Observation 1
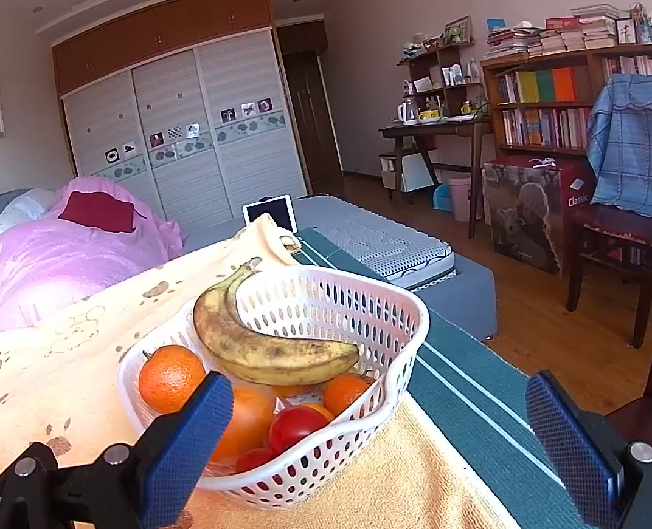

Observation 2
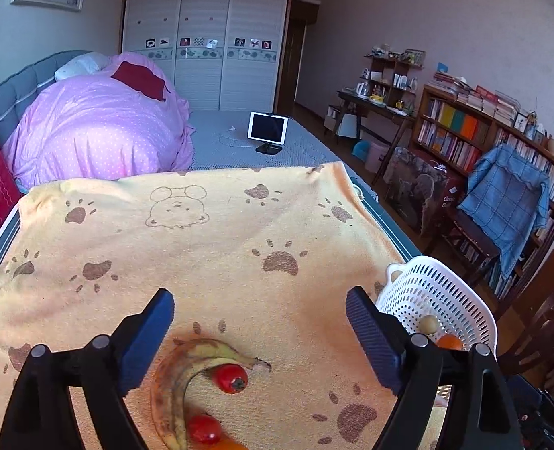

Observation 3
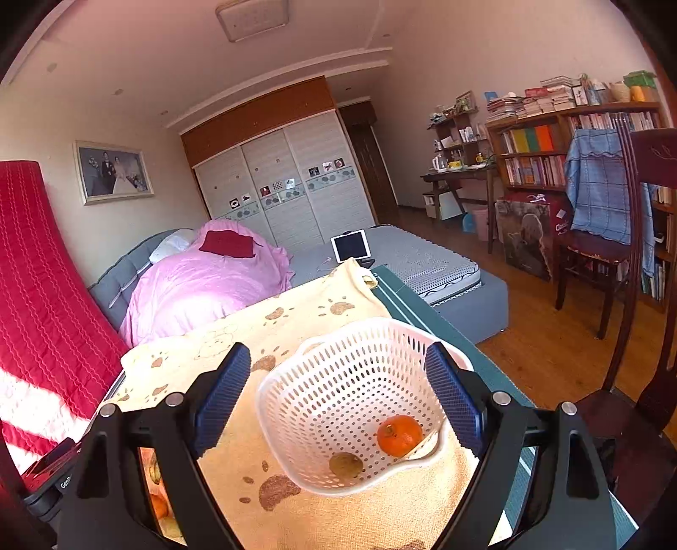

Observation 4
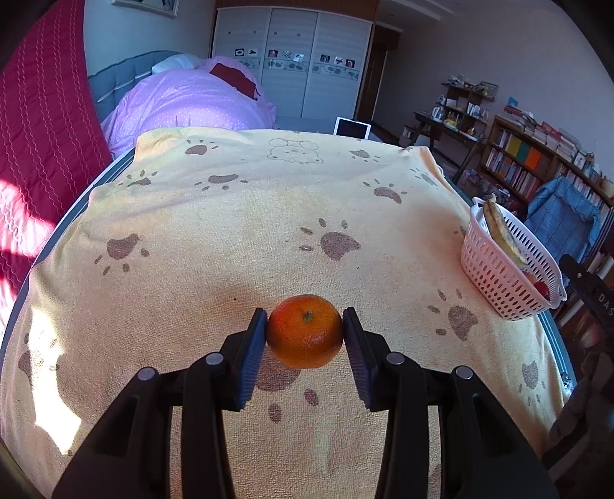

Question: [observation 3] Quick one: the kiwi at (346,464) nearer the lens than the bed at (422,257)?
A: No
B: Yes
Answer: B

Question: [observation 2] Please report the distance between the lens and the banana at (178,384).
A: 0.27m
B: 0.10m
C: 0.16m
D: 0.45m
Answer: C

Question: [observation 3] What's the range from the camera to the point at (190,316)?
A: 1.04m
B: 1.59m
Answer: A

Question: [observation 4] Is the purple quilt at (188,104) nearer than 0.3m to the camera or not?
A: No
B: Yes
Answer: A

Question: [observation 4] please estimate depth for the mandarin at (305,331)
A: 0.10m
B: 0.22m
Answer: A

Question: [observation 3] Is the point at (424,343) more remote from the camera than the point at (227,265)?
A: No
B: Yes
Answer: A

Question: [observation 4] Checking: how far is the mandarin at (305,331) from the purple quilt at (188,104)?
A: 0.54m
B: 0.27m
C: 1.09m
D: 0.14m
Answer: C

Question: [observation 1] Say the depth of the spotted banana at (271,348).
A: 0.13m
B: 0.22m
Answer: B

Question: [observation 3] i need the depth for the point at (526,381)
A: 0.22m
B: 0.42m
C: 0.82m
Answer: C

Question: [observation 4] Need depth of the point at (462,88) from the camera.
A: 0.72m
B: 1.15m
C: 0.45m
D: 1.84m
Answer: D

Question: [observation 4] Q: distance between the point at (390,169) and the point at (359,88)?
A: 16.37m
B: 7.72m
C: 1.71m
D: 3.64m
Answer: D

